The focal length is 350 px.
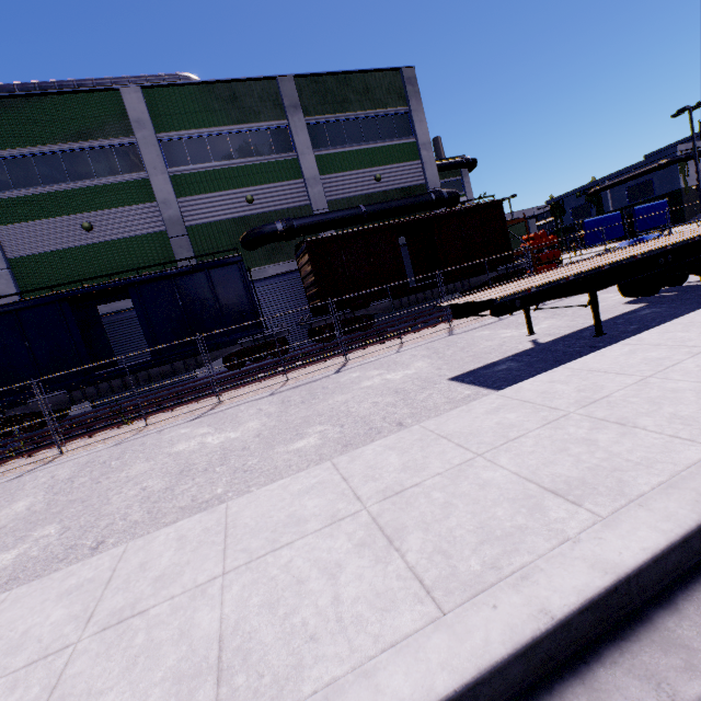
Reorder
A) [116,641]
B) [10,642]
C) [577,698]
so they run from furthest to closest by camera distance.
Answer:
[10,642] → [116,641] → [577,698]

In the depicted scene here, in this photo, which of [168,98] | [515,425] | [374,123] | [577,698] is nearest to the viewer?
[577,698]

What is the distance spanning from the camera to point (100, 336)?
625 inches

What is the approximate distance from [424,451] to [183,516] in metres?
3.54

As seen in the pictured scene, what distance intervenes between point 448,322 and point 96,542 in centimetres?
1228

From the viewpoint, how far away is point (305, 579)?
248 centimetres

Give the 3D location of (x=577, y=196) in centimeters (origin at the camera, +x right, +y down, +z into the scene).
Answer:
(4182, -2832, 6450)

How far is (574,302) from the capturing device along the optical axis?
1251cm

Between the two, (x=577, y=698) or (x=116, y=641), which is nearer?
(x=577, y=698)

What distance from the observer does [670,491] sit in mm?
2346

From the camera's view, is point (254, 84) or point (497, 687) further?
point (254, 84)

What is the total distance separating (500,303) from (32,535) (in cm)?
917

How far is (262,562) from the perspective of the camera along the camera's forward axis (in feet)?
9.14

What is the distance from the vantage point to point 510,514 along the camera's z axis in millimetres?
2570

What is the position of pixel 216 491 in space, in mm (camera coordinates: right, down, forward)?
(-2079, 2180, 5430)

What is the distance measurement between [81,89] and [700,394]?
24.8 metres

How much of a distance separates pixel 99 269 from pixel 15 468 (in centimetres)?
1174

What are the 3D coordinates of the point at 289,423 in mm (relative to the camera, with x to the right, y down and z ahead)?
(-1367, 1638, 7883)

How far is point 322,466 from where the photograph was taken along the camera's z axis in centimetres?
421

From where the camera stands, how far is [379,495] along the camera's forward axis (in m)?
3.27

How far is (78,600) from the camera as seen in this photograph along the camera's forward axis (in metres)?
2.94

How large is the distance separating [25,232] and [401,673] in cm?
2280

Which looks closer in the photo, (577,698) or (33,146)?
(577,698)
